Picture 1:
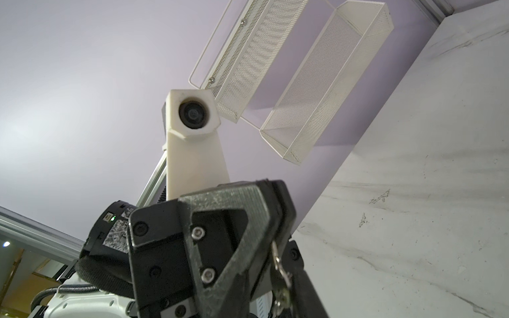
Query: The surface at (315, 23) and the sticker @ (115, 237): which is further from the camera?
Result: the surface at (315, 23)
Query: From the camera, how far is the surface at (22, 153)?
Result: about 57.5 cm
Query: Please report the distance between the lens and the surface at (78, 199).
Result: about 61.8 cm
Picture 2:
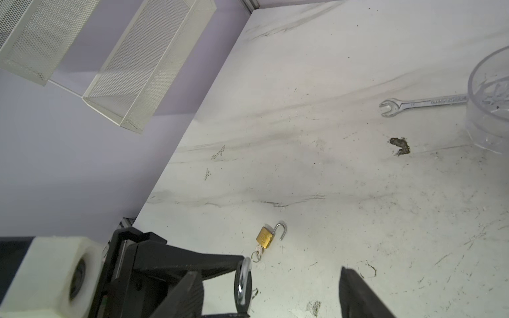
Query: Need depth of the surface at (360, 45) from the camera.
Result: about 40.9 cm
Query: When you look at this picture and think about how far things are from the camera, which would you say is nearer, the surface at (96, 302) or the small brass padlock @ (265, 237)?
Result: the surface at (96, 302)
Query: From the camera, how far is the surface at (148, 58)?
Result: about 54.8 cm
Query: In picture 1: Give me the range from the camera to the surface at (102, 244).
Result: about 19.0 cm
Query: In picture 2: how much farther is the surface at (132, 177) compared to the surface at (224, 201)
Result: about 17.1 cm
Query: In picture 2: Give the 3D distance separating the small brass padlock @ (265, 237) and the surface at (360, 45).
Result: about 37.4 cm
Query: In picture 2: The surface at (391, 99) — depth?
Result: about 33.8 cm
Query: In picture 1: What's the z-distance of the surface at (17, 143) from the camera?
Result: about 56.7 cm
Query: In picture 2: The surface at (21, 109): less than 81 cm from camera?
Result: yes
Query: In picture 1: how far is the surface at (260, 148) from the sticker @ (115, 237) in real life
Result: about 43.9 cm
